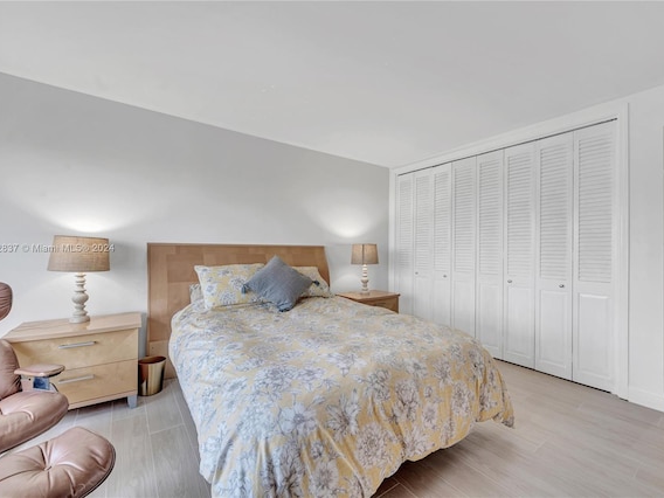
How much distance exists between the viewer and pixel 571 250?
286 cm

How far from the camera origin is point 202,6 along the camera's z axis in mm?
1706

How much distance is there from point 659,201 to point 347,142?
285cm

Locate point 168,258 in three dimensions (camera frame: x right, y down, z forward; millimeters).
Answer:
(-1576, 98, 3070)

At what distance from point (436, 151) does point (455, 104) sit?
124cm

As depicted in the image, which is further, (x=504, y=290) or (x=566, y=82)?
(x=504, y=290)

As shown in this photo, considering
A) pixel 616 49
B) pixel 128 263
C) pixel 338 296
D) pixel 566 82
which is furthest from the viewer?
pixel 338 296

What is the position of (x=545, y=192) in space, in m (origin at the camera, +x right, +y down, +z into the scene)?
(2.11, -0.56, 3.04)

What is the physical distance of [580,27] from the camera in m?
1.78

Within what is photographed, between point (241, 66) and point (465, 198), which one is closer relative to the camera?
point (241, 66)

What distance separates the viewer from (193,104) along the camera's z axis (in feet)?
9.41

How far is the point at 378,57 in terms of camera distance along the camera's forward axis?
6.87 feet

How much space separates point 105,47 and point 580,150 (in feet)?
12.6

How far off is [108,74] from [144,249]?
1445mm

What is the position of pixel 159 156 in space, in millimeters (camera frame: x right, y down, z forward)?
(-1650, -890, 3042)

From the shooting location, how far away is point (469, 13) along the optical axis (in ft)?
5.58

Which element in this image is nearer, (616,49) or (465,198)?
(616,49)

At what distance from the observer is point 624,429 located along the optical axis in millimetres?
2104

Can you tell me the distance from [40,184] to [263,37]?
2166 millimetres

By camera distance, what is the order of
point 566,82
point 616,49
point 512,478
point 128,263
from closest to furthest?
point 512,478 → point 616,49 → point 566,82 → point 128,263

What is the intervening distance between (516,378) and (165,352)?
3349 mm

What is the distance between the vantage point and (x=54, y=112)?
262cm

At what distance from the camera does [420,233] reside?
14.3 ft
